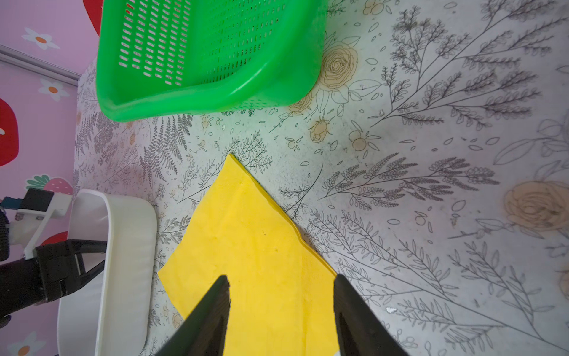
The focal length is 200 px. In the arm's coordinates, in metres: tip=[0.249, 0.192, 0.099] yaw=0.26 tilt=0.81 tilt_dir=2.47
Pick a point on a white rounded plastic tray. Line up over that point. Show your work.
White rounded plastic tray: at (103, 314)
Going straight down, the gripper lands at: (334, 251)
Offset right in the picture: about -0.268 m
Offset up in the picture: about -0.084 m
Picture right, in the arm's axes = (cos(yaw), sin(yaw)) = (cos(0.26), sin(0.26)) = (0.966, 0.257)
Picture up, in the arm's axes = (-sin(yaw), cos(yaw)) = (-0.257, 0.966)
Move = offset right * picture right + offset up * picture up = -0.268 * (0.966, 0.257) + (-0.084) * (-0.257, 0.966) = (-0.237, -0.150) m
New position = tip + move = (0.249, 0.192) + (-0.237, -0.150) = (0.012, 0.042) m
Length of the move = sqrt((-0.237)^2 + (-0.150)^2) = 0.280 m
Already lined up (within 0.02 m)? 0.280 >= 0.02, so no
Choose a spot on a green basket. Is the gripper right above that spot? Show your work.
Green basket: at (190, 56)
Going straight down, the gripper lands at: (334, 251)
Offset right in the picture: about -0.186 m
Offset up in the picture: about 0.233 m
Picture right, in the arm's axes = (cos(yaw), sin(yaw)) = (cos(0.26), sin(0.26)) = (0.966, 0.257)
Picture up, in the arm's axes = (-sin(yaw), cos(yaw)) = (-0.257, 0.966)
Move = offset right * picture right + offset up * picture up = -0.186 * (0.966, 0.257) + 0.233 * (-0.257, 0.966) = (-0.240, 0.177) m
New position = tip + move = (0.249, 0.192) + (-0.240, 0.177) = (0.009, 0.369) m
Length of the move = sqrt((-0.240)^2 + 0.177^2) = 0.298 m
Lined up (within 0.02 m)? 0.298 >= 0.02, so no
